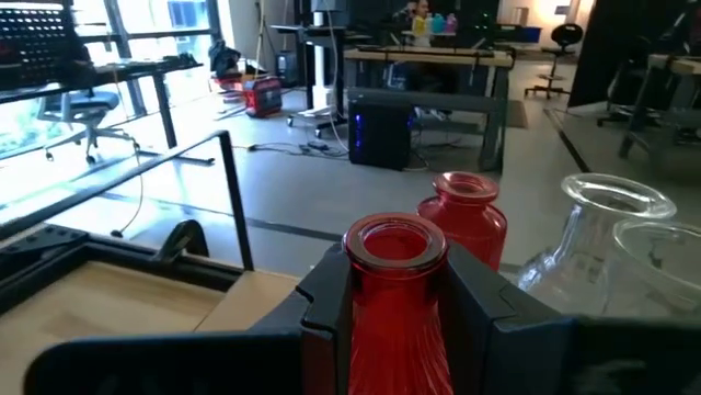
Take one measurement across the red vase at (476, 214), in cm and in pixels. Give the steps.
Real span ≈ 4.7 cm
Edge pixels: (433, 184), (505, 234)
Span in pixels = √((505 − 433)² + (234 − 184)²) = 88 px
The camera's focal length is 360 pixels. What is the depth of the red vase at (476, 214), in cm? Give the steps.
Distance = focal length × real span ÷ span in pixels = 360 × 4.7 ÷ 88 = 19.2 cm
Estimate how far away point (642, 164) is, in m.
3.027
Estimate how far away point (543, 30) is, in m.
4.969
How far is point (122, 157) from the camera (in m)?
3.049
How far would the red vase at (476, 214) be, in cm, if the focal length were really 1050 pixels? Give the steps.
Distance = focal length × real span ÷ span in pixels = 1050 × 4.7 ÷ 88 = 56.1 cm
